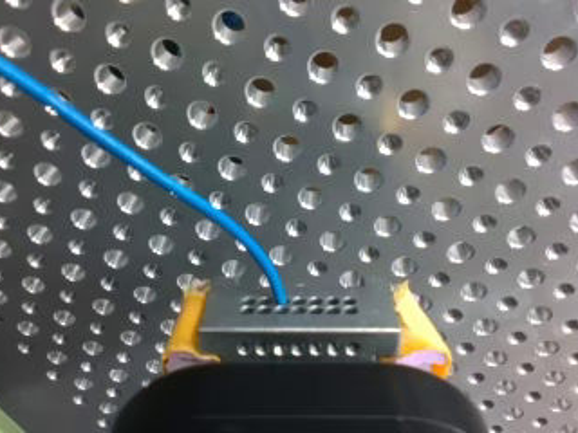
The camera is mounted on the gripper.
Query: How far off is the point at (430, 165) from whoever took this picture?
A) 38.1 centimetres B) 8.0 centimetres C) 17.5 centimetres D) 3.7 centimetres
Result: C
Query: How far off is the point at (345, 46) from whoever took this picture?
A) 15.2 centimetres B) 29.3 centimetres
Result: A
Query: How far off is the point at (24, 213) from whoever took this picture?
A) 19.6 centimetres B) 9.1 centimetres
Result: A
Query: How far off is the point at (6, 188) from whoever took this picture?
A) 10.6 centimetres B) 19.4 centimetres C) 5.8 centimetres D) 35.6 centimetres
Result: B
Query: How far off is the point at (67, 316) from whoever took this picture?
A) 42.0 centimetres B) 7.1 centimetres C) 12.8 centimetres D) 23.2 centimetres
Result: D
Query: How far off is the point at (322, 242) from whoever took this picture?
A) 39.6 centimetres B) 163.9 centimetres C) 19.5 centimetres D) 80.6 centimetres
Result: C
